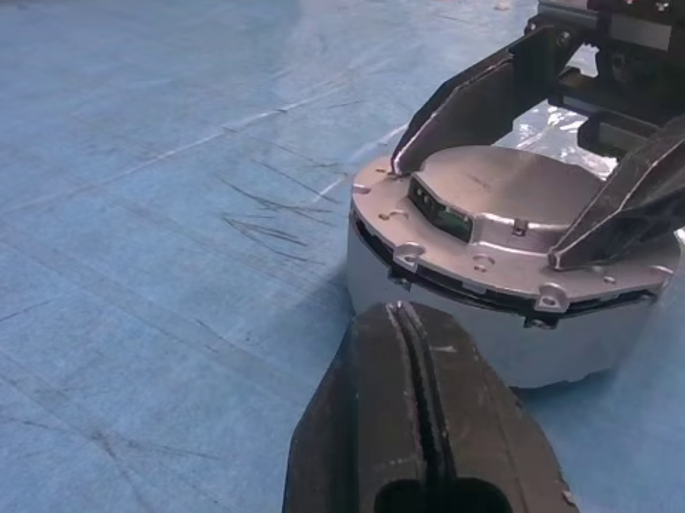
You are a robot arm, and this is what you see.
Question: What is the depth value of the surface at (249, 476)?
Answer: I'd estimate 131 mm.

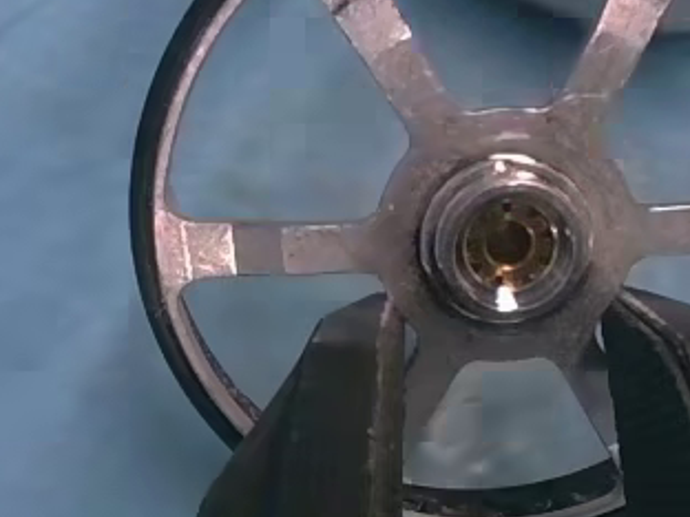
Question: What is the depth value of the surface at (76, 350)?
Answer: I'd estimate 138 mm.

